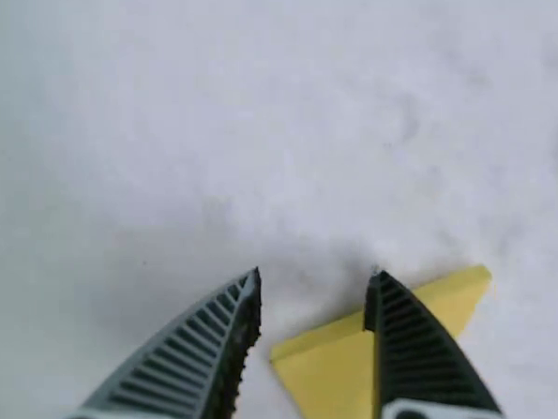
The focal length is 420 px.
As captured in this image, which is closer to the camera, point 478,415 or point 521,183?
point 478,415

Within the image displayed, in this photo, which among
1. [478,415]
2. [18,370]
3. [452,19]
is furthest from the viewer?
[18,370]

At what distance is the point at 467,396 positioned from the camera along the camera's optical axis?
0.081 m

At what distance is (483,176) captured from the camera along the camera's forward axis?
0.116 m

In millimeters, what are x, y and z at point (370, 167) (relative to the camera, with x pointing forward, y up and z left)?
(118, 12, -26)

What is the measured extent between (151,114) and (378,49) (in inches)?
2.48

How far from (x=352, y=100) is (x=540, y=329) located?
0.091 metres

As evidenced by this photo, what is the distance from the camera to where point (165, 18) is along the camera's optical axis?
110 millimetres

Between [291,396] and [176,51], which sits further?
[291,396]

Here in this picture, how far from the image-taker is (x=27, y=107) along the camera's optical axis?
11.9cm

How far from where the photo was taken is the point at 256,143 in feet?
0.387

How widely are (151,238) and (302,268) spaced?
0.047m

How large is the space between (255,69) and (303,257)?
0.055 meters

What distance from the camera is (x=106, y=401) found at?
0.267 ft

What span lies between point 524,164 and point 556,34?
0.108 feet

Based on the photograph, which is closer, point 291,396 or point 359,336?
point 359,336

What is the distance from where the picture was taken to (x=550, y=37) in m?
0.104

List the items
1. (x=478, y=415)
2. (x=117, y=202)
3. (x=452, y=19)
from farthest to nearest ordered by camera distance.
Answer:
1. (x=117, y=202)
2. (x=452, y=19)
3. (x=478, y=415)

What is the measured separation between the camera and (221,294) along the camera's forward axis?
0.111m

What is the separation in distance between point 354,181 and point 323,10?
45 mm

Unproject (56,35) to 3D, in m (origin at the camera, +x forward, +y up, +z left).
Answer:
(0.113, 0.046, 0.059)

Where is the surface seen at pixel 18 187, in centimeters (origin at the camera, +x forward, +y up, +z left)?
(12.7, 0.7, 7.7)

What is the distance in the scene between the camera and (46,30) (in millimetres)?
113
